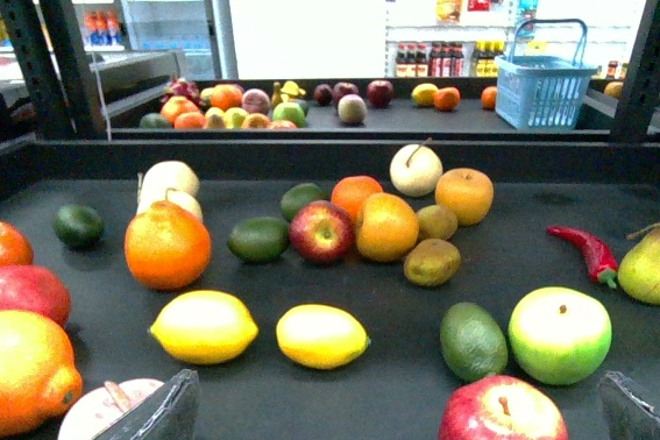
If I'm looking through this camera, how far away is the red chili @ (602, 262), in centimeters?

58.1 centimeters.

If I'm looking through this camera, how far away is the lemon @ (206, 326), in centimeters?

42.2 centimeters.

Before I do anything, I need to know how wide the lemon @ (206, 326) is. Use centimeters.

8.0 centimeters.

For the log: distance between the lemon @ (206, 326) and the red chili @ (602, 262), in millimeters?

479 millimeters.

